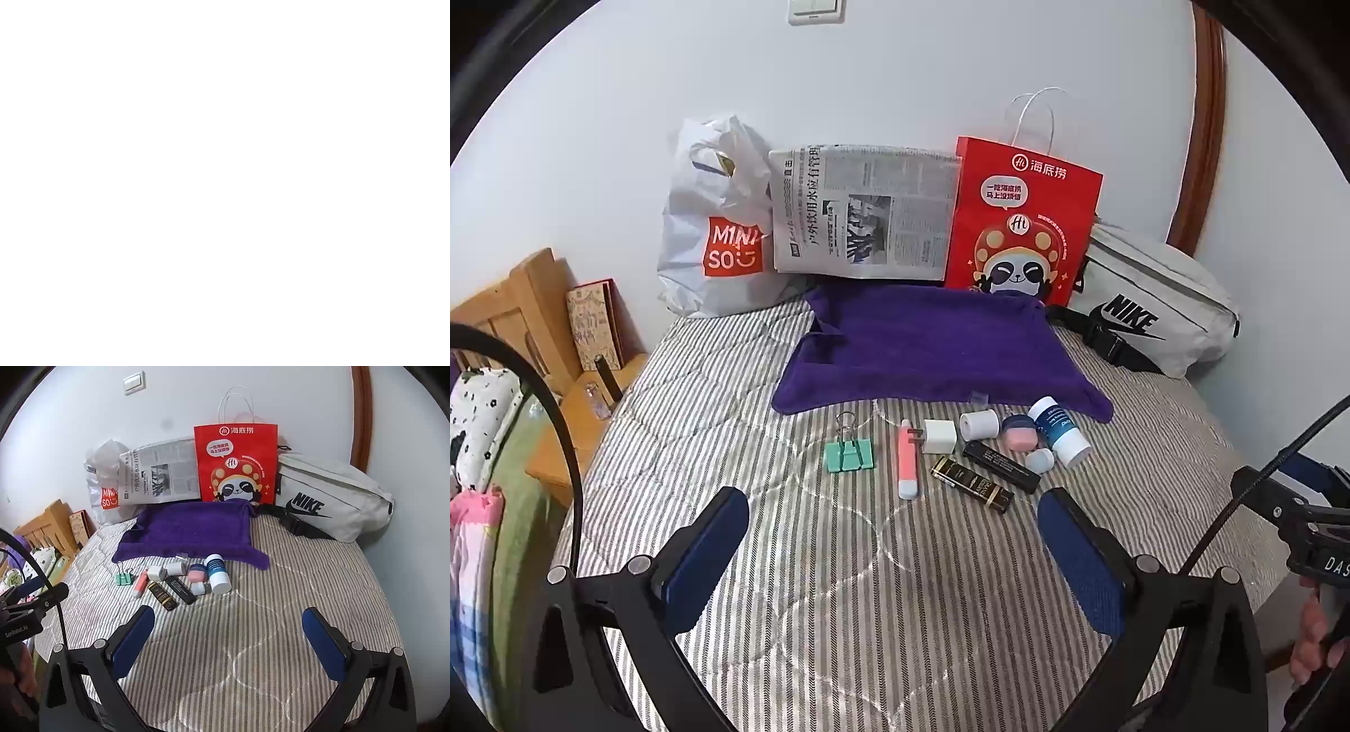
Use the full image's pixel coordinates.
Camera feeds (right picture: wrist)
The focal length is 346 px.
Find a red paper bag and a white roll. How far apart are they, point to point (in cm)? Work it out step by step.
Red paper bag: pixel (1024, 220), depth ≈ 45.4 cm
White roll: pixel (979, 423), depth ≈ 32.7 cm
Gap in the image plane ≈ 31.4 cm
Depth gap = 45.4 - 32.7 = 12.7 cm
Straight-line distance = √(gap in the image plane² + depth gap²) = √(31.4² + 12.7²) = 33.9 cm
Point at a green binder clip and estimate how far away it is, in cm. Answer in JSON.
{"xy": [850, 454], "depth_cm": 30.4}
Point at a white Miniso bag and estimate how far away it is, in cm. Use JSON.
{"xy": [720, 237], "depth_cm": 39.1}
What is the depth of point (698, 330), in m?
0.453
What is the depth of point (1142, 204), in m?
0.503
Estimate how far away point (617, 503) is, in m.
0.239
